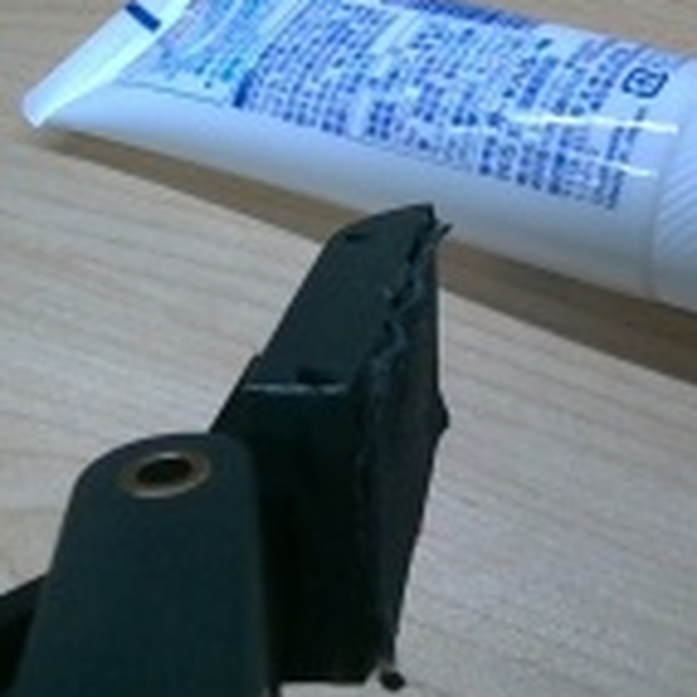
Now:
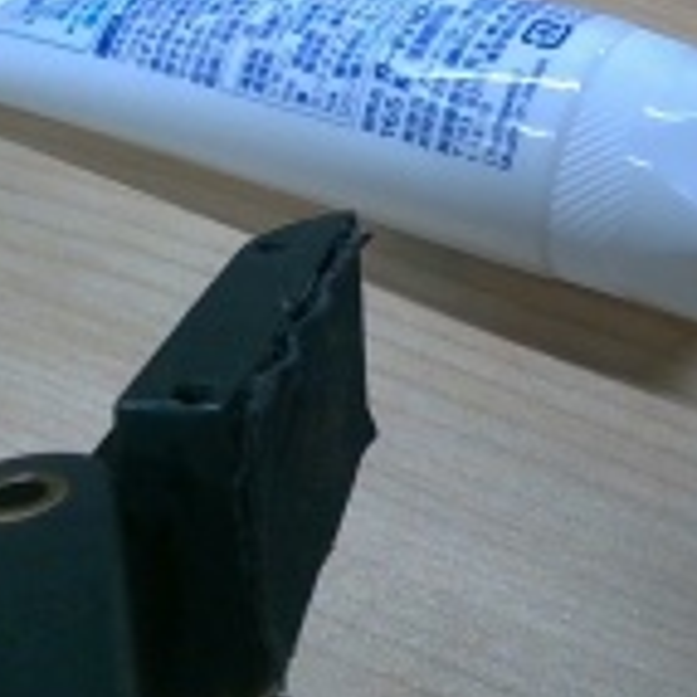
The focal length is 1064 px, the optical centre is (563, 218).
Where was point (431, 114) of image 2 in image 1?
[542, 158]
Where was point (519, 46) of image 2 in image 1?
[619, 95]
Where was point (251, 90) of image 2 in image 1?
[377, 138]
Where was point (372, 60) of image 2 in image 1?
[486, 110]
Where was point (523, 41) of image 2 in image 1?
[624, 90]
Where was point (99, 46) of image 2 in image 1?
[237, 99]
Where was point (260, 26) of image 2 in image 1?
[382, 79]
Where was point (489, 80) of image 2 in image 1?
[594, 126]
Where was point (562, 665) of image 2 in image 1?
[676, 650]
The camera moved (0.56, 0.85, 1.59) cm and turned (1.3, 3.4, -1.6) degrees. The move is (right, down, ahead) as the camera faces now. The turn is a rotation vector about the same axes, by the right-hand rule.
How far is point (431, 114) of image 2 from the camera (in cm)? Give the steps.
Match in image 1: (542, 158)
Lens distortion: small
Without the rotation = (542, 158) rotated by (-1.3, -3.4, 1.6) degrees = (480, 181)
Disparity in y = 181 - 114 = 67 px
Pixels from centre = 181 - 218 = -37 px
Depth = (focal length × move down - pixels from centre × move ahead) / disparity = (1064 × 0.85 - (-37) × 1.59) / 67 = (904.4 - (-58.83)) / 67 = 963.23 / 67 = 14.4 cm
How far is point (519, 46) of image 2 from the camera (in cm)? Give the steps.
Match in image 1: (619, 95)
Lens distortion: small
Without the rotation = (619, 95) rotated by (-1.3, -3.4, 1.6) degrees = (559, 120)
Disparity in y = 120 - 46 = 74 px
Pixels from centre = 120 - 218 = -98 px
Depth = (focal length × move down - pixels from centre × move ahead) / disparity = (1064 × 0.85 - (-98) × 1.59) / 74 = (904.4 - (-155.82)) / 74 = 1060.22 / 74 = 14.3 cm
